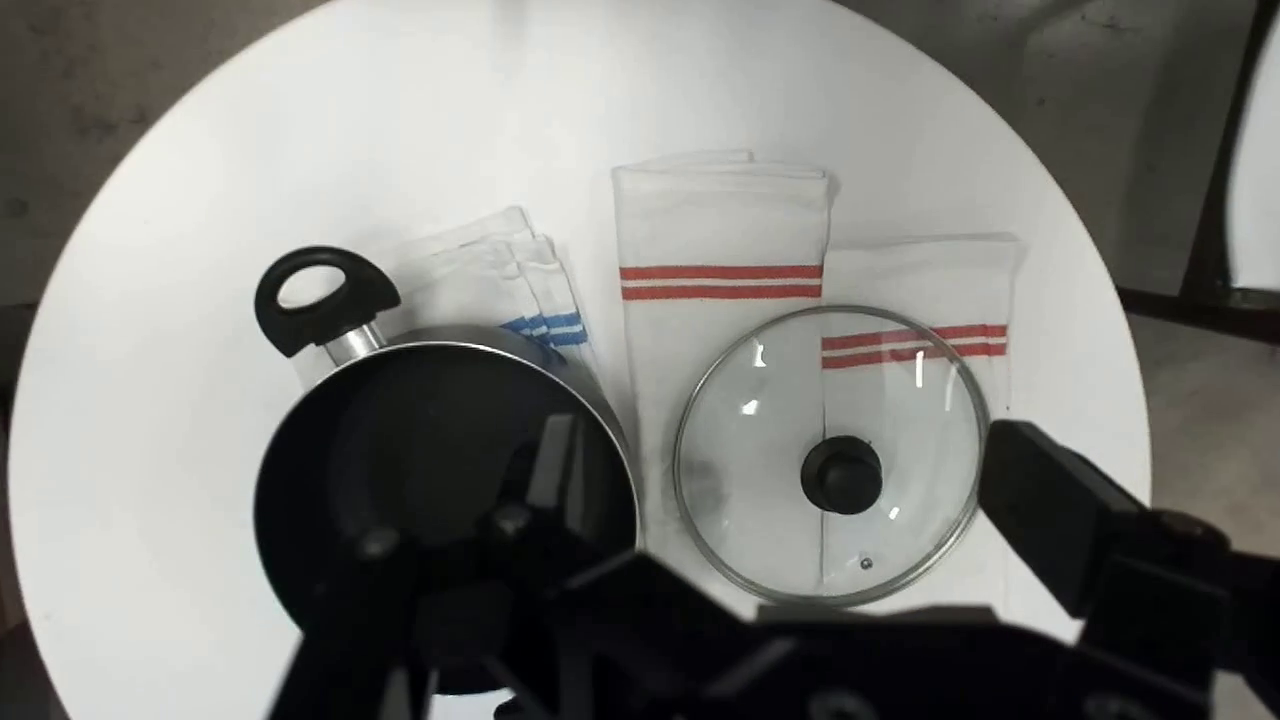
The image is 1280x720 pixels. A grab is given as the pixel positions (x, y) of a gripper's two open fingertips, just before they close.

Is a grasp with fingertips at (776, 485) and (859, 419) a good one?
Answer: No

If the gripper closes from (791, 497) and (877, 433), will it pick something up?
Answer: Yes

